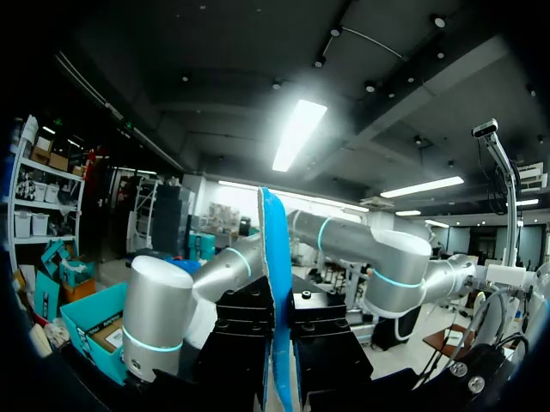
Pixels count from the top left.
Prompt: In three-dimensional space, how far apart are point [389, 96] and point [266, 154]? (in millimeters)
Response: 2936

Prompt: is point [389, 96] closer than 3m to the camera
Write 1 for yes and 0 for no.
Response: 1

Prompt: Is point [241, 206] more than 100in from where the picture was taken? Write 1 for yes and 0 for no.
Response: 1

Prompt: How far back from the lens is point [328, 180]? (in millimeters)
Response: 4800

